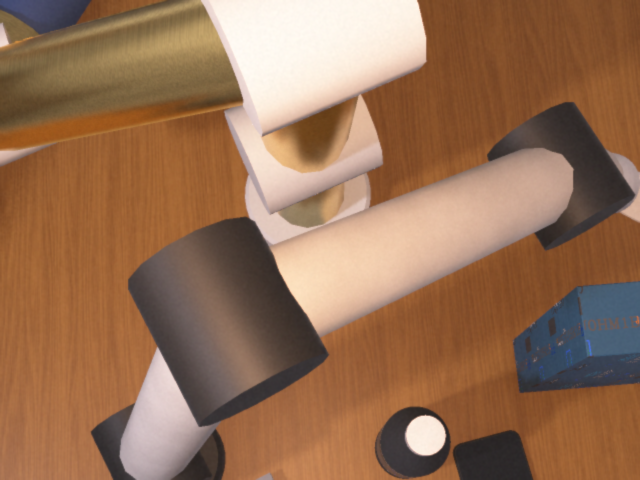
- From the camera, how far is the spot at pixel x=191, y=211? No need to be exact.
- I'd say 1050 millimetres.
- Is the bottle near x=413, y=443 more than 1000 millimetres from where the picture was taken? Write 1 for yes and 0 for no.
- 0
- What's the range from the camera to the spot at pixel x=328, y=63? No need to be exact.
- About 559 millimetres.
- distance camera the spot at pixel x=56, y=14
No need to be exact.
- Roughly 761 millimetres from the viewpoint.
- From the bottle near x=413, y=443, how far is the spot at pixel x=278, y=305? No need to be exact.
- Around 310 millimetres, point to point.
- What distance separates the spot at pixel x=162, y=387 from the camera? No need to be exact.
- Depth: 578 millimetres.
